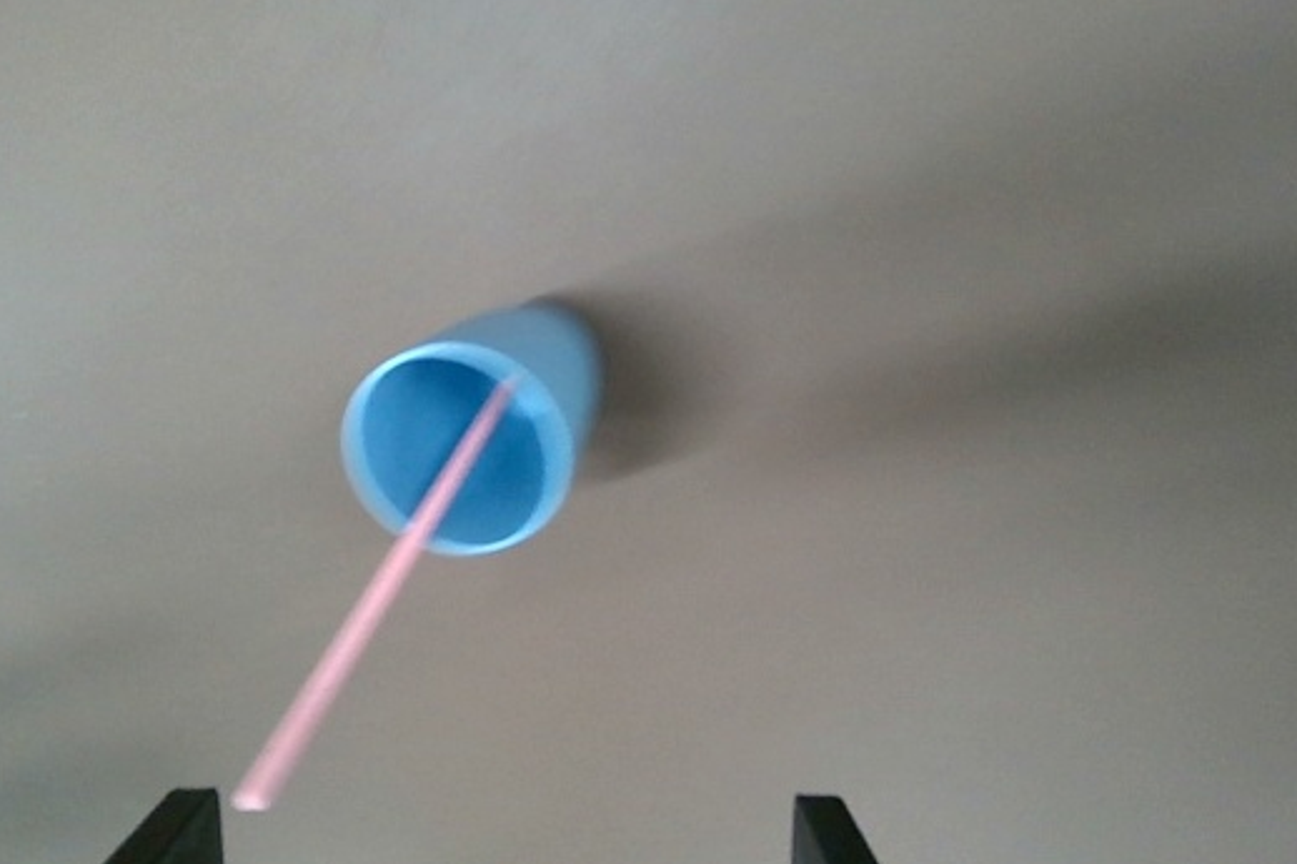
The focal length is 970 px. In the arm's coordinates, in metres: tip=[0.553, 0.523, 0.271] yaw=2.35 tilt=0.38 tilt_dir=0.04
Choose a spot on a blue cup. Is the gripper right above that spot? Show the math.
Blue cup: pixel (406, 421)
Where the gripper would land: (717, 363)
Error right in the picture ~ -0.110 m
Error up in the picture ~ -0.008 m
Picture right, in the arm's axes = (cos(yaw), sin(yaw)) = (cos(2.35), sin(2.35)) = (-0.703, 0.711)
Picture up, in the arm's axes = (-sin(yaw), cos(yaw)) = (-0.711, -0.703)
Move = error right * picture right + error up * picture up = -0.110 * (-0.703, 0.711) + (-0.008) * (-0.711, -0.703) = (0.083, -0.073) m
Target = tip + move = (0.553, 0.523) + (0.083, -0.073) = (0.636, 0.450) m
Length of the move = sqrt(0.083**2 + (-0.073)**2) = 0.111 m
Lined up (within 0.02 m)? 0.111 >= 0.02, so no
